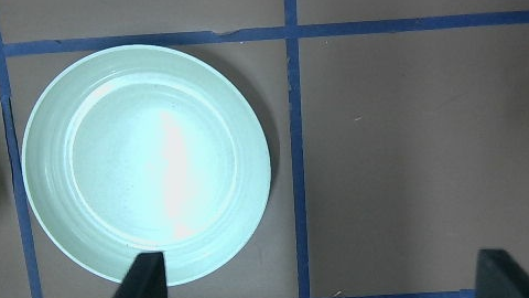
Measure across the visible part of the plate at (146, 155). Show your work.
Physical span ≈ 19.8 cm
Edges: (23, 156), (270, 171)
Span in the image = √((270 − 23)² + (171 − 156)²) = 247 px
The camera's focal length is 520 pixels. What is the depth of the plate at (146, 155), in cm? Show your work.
Depth = focal length × physical span ÷ span in the image = 520 × 19.8 ÷ 247 = 41.7 cm
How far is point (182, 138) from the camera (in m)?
0.42
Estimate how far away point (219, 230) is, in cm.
43.3
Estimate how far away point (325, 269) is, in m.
0.45
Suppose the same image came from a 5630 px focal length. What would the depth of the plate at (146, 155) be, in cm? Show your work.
Depth = focal length × physical span ÷ span in the image = 5630 × 19.8 ÷ 247 = 451.3 cm
